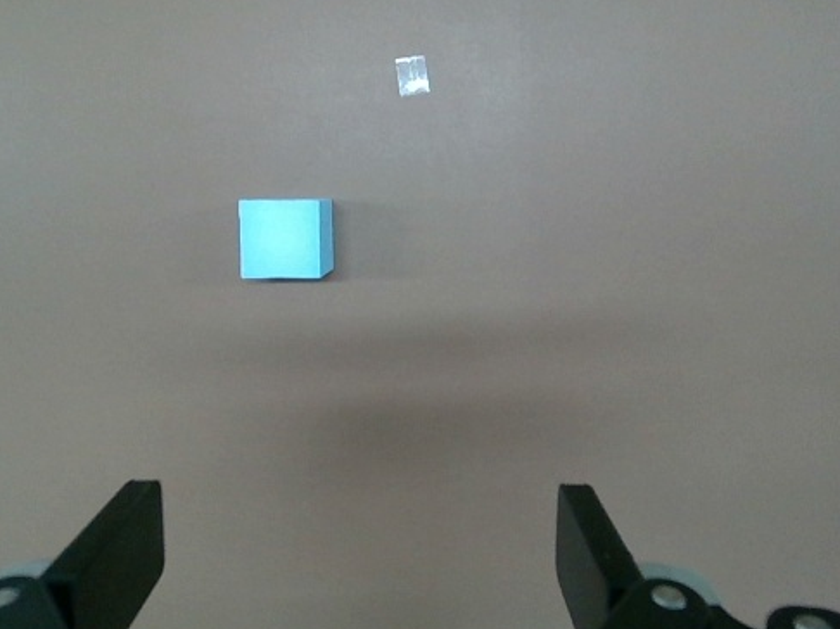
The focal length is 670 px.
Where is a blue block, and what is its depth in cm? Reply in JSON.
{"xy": [286, 232], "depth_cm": 49.5}
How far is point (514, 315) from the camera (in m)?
0.549
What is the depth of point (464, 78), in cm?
53.1
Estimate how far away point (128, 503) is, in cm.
13.6
